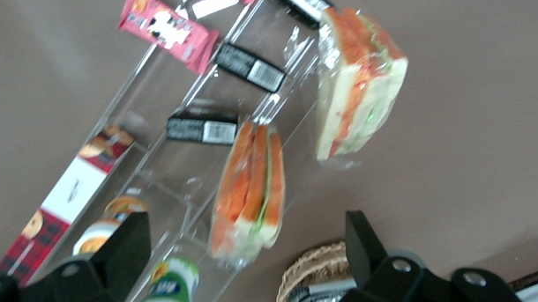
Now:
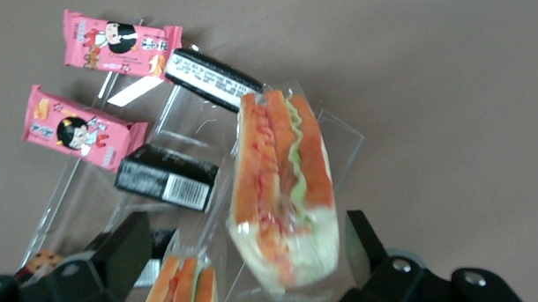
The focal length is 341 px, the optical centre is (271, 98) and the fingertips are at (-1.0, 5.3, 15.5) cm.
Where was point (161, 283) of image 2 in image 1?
[242, 138]
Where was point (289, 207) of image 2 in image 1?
[378, 59]
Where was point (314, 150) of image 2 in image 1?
[386, 39]
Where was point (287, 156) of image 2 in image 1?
[370, 40]
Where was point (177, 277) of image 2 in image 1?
[253, 135]
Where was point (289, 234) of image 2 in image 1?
[374, 77]
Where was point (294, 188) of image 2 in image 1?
[380, 52]
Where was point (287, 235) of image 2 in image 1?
[375, 75]
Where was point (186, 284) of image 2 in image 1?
[262, 139]
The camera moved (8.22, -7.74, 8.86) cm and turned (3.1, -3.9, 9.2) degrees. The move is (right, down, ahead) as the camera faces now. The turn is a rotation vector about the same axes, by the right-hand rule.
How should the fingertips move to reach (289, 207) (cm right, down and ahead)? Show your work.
Same point in image 1: (378, 59)
Lens distortion: small
Corrected for the turn = (378, 59) rotated by (-3.1, 3.9, -9.2) degrees = (397, 58)
Parallax in y = 58 - 207 = -149 px
Pixels from centre = 58 - 98 = -40 px
Depth = (focal length · move down - pixels from centre · move ahead) / parallax = (341 · (-7.74) - (-40) · 8.86) / (-149) = (-2639.34 - (-354.4)) / (-149) = -2284.94 / (-149) = 15.3 cm
Right of the camera = (x - centre x) · depth / focal length = (289 - 271) · 15.3 / 341 = 0.8 cm
Down from the camera = (y - centre y) · depth / focal length = (207 - 98) · 15.3 / 341 = 4.9 cm
From the fingertips = (right, down, depth) - fingertips = (0.8, 4.9, 15.3) - (-1.0, 5.3, 15.5) = (1.8, -0.4, -0.2) cm
Between the fingers? yes
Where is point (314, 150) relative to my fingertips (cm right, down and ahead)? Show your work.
Same point in image 1: (386, 39)
Lens distortion: small
Corrected for the turn = (386, 39) rotated by (-3.1, 3.9, -9.2) degrees = (401, 37)
Parallax in y = 37 - 150 = -113 px
Pixels from centre = 37 - 98 = -61 px
Depth = (focal length · move down - pixels from centre · move ahead) / parallax = (341 · (-7.74) - (-61) · 8.86) / (-113) = (-2639.34 - (-540.46)) / (-113) = -2098.88 / (-113) = 18.6 cm
Right of the camera = (x - centre x) · depth / focal length = (314 - 271) · 18.6 / 341 = 2.3 cm
Down from the camera = (y - centre y) · depth / focal length = (150 - 98) · 18.6 / 341 = 2.8 cm
From the fingertips = (right, down, depth) - fingertips = (2.3, 2.8, 18.6) - (-1.0, 5.3, 15.5) = (3.3, -2.5, 3.1) cm
Between the fingers? no
